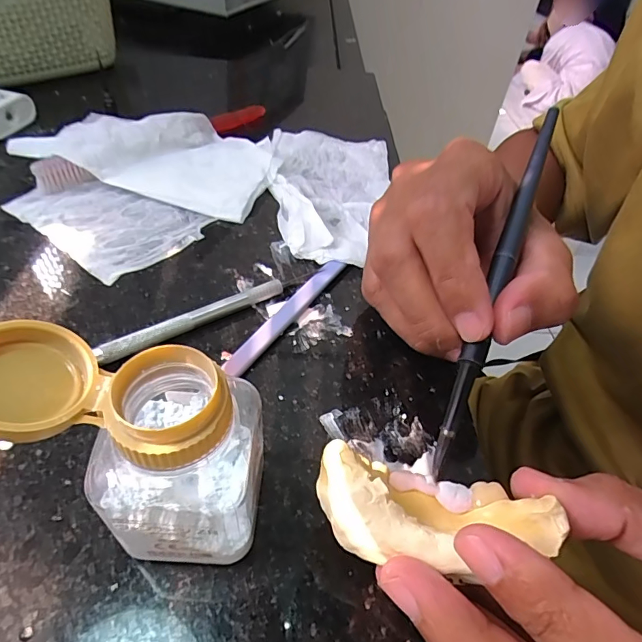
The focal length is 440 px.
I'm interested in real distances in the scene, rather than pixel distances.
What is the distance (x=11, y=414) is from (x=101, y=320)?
11.5 cm

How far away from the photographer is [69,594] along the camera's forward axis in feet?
0.435

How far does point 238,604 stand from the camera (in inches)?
5.30

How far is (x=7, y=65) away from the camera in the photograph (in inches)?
14.30

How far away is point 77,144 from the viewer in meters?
0.275

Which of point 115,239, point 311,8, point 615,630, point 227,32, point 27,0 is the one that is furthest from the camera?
point 311,8

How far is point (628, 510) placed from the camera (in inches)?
4.88

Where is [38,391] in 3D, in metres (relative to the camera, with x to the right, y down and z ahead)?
(-0.068, 0.017, 0.107)

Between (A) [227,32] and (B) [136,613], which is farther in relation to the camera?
(A) [227,32]

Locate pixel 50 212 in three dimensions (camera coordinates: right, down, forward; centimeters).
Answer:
(-15.8, -6.3, 26.0)

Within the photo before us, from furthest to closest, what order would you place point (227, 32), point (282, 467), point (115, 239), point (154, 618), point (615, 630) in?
point (227, 32) > point (115, 239) > point (282, 467) > point (154, 618) > point (615, 630)

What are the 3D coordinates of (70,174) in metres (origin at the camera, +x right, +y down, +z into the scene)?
(-0.155, -0.091, 0.274)

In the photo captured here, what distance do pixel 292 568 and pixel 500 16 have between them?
1608mm

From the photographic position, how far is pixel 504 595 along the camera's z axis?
0.323 ft

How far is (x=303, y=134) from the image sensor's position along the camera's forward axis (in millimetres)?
347

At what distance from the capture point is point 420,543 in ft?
0.379

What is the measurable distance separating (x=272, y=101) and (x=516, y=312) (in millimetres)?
810

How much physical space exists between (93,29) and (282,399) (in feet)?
1.320

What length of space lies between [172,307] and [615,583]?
0.320 m

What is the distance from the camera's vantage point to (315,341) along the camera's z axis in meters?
0.210

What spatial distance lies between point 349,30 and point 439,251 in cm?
106.7

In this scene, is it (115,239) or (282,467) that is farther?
(115,239)

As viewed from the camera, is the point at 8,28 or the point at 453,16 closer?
the point at 8,28
